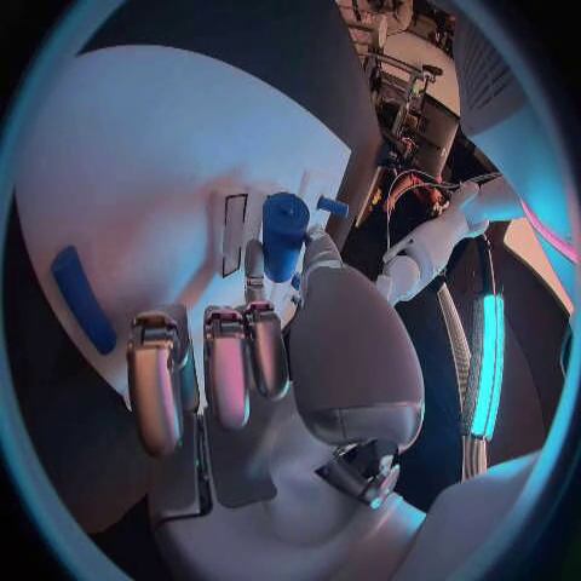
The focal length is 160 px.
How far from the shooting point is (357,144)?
0.266 metres

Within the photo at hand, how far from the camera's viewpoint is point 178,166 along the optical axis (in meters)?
0.066

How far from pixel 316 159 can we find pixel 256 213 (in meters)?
0.115

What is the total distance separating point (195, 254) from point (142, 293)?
43mm

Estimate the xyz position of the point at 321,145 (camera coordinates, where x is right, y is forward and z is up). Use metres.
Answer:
(0.043, 0.166, 0.141)

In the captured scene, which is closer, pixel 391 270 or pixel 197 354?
pixel 197 354

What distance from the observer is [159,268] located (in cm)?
8.3

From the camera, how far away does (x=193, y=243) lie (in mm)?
98

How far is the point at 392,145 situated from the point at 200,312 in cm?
70.6

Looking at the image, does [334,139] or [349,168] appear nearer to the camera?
[334,139]

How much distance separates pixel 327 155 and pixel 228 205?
0.550 feet

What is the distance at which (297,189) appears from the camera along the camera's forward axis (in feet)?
0.559

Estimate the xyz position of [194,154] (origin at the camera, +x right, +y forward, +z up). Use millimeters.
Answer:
(-51, 70, 61)

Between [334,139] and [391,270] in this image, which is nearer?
[334,139]

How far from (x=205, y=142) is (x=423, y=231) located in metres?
0.474

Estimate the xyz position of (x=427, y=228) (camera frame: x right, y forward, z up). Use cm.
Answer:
(36.9, 31.7, 12.9)

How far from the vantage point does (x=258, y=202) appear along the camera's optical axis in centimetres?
11.5

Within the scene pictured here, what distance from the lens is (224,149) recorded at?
8.3cm

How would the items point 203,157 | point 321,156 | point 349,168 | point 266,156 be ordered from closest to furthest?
point 203,157 < point 266,156 < point 321,156 < point 349,168

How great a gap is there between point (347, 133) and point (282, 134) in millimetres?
170

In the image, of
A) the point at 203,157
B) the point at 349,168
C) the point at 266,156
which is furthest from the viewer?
the point at 349,168

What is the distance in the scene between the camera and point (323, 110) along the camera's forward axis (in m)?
0.134

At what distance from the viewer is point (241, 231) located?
0.386 feet
